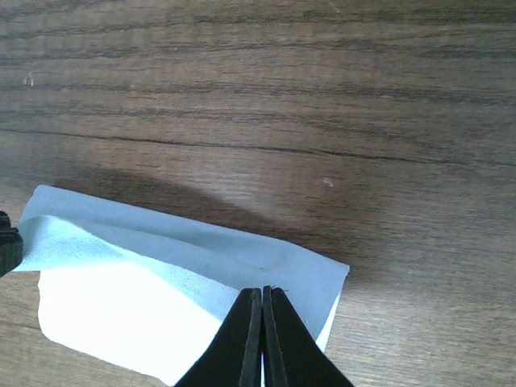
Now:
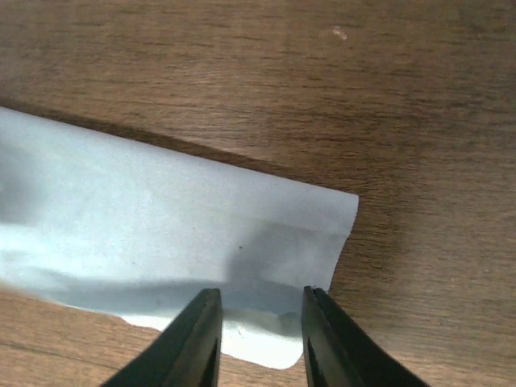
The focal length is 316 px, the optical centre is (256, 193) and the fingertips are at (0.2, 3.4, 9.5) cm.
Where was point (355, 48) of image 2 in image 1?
[339, 192]
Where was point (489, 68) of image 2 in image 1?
[431, 209]
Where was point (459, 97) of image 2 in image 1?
[412, 228]
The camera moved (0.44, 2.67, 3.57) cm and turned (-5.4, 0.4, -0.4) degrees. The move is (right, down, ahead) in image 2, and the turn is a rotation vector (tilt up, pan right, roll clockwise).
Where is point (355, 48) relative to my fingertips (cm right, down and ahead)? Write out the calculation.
Same point in image 1: (339, 192)
Lens distortion: small
With the camera's turn undone = (339, 192) rotated by (5.4, -0.4, 0.4) degrees = (337, 163)
Disparity in y = 163 - 48 = 115 px
Pixels from centre = 163 - 193 = -30 px
Depth = (focal length * move down - pixels from centre * move ahead) / disparity = (316 * 2.67 - (-30) * 3.57) / 115 = (843.72 - (-107.1)) / 115 = 950.82 / 115 = 8.3 cm
Right of the camera = (x - centre x) * depth / focal length = (355 - 256) * 8.3 / 316 = 2.6 cm
Down from the camera = (y - centre y) * depth / focal length = (48 - 193) * 8.3 / 316 = -3.8 cm
From the fingertips = (right, down, depth) - fingertips = (2.6, -3.8, 8.3) - (0.2, 3.4, 9.5) = (2.4, -7.2, -1.2) cm
Would closing now pinch that exact spot? no
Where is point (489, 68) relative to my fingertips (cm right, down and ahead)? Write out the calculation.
Same point in image 1: (431, 209)
Lens distortion: small
With the camera's turn undone = (431, 209) rotated by (5.4, -0.4, 0.4) degrees = (428, 180)
Disparity in y = 180 - 68 = 112 px
Pixels from centre = 180 - 193 = -13 px
Depth = (focal length * move down - pixels from centre * move ahead) / disparity = (316 * 2.67 - (-13) * 3.57) / 112 = (843.72 - (-46.41)) / 112 = 890.13 / 112 = 7.9 cm
Right of the camera = (x - centre x) * depth / focal length = (489 - 256) * 7.9 / 316 = 5.8 cm
Down from the camera = (y - centre y) * depth / focal length = (68 - 193) * 7.9 / 316 = -3.1 cm
From the fingertips = (right, down, depth) - fingertips = (5.8, -3.1, 7.9) - (0.2, 3.4, 9.5) = (5.6, -6.5, -1.6) cm
Would closing now pinch that exact spot? no
